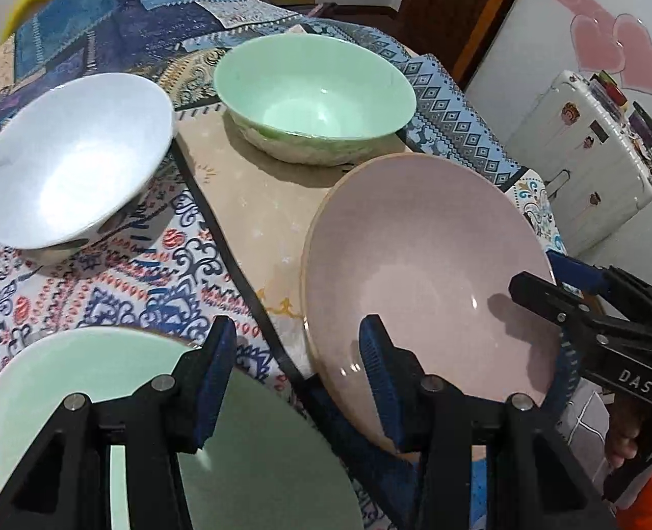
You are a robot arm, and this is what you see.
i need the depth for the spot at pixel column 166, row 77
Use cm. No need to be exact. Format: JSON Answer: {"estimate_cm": 20}
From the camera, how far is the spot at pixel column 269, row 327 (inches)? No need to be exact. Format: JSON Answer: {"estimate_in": 6}
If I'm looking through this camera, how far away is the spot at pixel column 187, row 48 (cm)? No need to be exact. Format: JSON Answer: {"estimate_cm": 30}
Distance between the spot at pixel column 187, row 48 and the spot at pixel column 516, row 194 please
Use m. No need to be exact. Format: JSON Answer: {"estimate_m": 0.40}
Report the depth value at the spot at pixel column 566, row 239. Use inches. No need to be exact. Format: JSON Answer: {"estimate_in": 25}
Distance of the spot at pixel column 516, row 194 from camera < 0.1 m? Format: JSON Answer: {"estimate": false}
